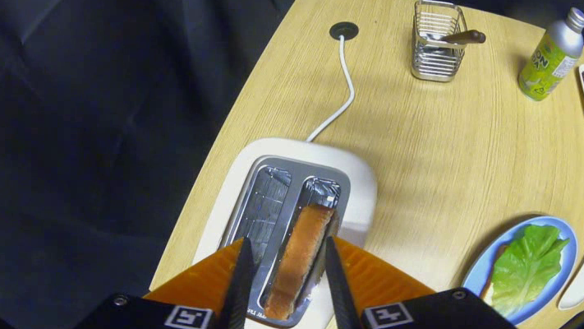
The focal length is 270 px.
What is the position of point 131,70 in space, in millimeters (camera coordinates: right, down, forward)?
(-391, -247, 528)

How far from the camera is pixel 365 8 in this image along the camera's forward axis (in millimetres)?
435

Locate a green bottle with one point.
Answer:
(550, 55)

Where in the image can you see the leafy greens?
[527, 264]

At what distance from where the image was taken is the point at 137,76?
0.553 m

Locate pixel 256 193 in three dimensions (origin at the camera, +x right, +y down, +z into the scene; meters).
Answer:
(-0.028, 0.027, 0.211)

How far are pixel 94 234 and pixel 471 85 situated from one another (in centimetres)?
88.3

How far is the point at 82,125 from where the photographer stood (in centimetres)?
46.6

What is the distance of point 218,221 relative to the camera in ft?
0.706

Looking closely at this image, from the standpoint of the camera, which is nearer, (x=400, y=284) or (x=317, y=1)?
(x=400, y=284)

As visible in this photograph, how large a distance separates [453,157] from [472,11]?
36.2 centimetres

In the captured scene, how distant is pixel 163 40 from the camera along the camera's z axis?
0.573 metres

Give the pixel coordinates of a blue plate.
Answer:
(565, 233)

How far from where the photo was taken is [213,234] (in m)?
0.213

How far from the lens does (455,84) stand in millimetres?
342

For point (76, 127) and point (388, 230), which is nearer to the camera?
point (388, 230)

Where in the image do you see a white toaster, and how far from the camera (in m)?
[359,173], 0.189 m

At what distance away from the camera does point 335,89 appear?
40.2 cm

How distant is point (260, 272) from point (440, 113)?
1.080ft

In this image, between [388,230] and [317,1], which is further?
[317,1]

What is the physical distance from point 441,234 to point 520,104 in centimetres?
25.8

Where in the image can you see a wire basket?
(437, 43)
